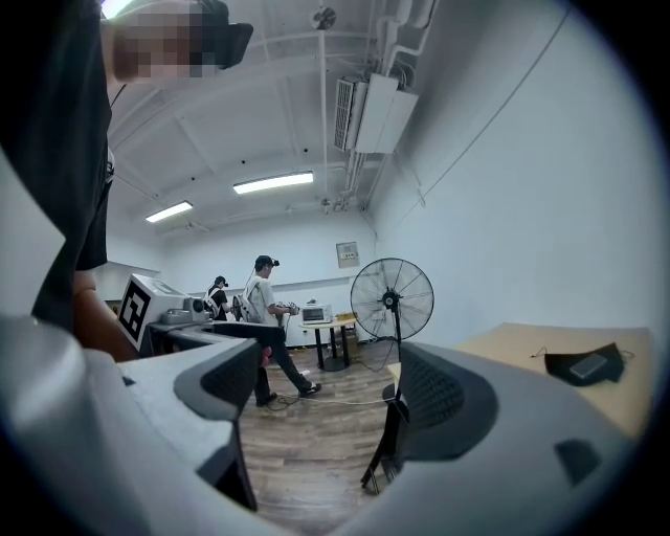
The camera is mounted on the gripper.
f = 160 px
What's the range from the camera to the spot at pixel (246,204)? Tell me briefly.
The spot at pixel (246,204) sits 3.25 metres from the camera.
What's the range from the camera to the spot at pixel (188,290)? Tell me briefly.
The spot at pixel (188,290) sits 3.45 metres from the camera.
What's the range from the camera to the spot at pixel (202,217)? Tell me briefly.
The spot at pixel (202,217) sits 3.29 metres from the camera.
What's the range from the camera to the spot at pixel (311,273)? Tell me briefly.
The spot at pixel (311,273) sits 3.52 metres from the camera.
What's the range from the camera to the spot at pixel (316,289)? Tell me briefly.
The spot at pixel (316,289) sits 3.49 metres from the camera.
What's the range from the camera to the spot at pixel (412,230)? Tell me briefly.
The spot at pixel (412,230) sits 2.05 metres from the camera.
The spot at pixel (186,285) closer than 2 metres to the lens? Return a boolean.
False
